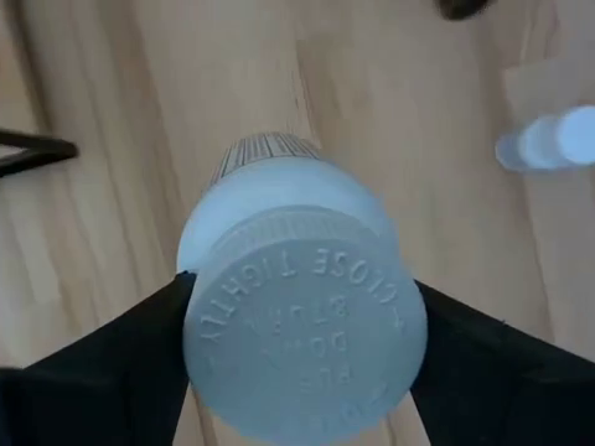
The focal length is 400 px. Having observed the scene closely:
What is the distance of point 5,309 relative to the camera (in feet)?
1.01

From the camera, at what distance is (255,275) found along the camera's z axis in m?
0.07

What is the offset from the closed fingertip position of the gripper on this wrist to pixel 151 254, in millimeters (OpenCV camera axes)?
(-116, 5, 199)

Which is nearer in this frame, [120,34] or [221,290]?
[221,290]

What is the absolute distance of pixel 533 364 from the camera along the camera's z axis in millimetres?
64

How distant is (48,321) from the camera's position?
310 mm

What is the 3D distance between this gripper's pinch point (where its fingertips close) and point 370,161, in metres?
0.22

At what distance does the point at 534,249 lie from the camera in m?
0.32

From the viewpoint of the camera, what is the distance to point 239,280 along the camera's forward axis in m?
0.07

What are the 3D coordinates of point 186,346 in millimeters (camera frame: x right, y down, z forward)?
(-22, 24, 77)

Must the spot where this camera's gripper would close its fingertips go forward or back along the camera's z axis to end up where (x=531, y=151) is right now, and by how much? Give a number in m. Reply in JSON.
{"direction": "forward", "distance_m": 0.161}

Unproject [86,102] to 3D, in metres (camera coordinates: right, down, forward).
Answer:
(-0.165, -0.095, 0.300)

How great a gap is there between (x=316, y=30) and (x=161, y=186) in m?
0.17

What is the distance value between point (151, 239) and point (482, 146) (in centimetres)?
26.1

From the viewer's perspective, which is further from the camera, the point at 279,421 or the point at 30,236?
the point at 30,236

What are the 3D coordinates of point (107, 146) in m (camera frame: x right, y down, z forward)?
(-0.149, -0.060, 0.303)

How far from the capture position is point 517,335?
0.07 m

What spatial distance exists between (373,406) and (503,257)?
0.27 m

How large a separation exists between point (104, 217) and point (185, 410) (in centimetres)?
16.9

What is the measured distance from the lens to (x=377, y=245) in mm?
79

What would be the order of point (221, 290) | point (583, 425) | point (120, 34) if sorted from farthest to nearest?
point (120, 34) → point (221, 290) → point (583, 425)

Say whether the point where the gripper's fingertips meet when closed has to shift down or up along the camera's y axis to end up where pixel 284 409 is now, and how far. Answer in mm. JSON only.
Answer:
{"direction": "down", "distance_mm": 18}

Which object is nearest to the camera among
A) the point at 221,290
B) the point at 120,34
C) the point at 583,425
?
the point at 583,425

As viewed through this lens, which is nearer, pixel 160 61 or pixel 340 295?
pixel 340 295

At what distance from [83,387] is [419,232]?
0.956 ft

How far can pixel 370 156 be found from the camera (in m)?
0.31

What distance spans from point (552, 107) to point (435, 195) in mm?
105
